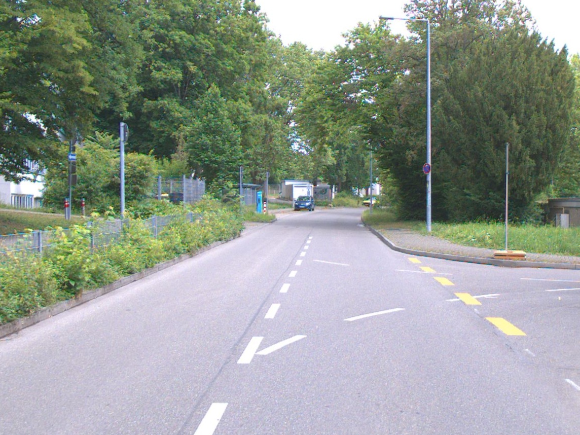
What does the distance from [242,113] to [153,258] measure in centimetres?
5281

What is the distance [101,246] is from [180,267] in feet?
16.5

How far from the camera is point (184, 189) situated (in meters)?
48.5

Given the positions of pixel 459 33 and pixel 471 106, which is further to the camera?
pixel 459 33

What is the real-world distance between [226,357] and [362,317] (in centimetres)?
319

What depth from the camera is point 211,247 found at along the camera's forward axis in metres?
24.4

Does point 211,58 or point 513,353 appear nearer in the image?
point 513,353

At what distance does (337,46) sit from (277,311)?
3582 cm

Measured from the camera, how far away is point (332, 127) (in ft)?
146

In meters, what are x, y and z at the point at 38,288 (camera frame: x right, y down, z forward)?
(-3.03, 0.82, 10.22)

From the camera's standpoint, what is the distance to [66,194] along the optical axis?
43780 mm

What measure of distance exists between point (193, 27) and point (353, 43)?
85.8 ft

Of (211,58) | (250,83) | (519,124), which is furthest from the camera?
(250,83)

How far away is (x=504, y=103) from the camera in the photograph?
33.5 m

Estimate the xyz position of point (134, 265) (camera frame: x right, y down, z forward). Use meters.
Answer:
(-2.81, 0.83, 15.15)

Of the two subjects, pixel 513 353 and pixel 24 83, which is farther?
pixel 24 83

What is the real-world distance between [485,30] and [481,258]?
19.1m

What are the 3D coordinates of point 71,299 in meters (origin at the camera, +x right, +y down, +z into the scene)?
(-2.99, 1.07, 11.59)

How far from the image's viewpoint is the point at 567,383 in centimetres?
697

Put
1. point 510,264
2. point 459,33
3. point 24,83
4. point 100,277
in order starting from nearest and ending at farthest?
1. point 100,277
2. point 510,264
3. point 24,83
4. point 459,33

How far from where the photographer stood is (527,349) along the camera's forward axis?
28.3ft

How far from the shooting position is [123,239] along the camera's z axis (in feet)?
51.7

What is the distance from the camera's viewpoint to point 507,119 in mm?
33393
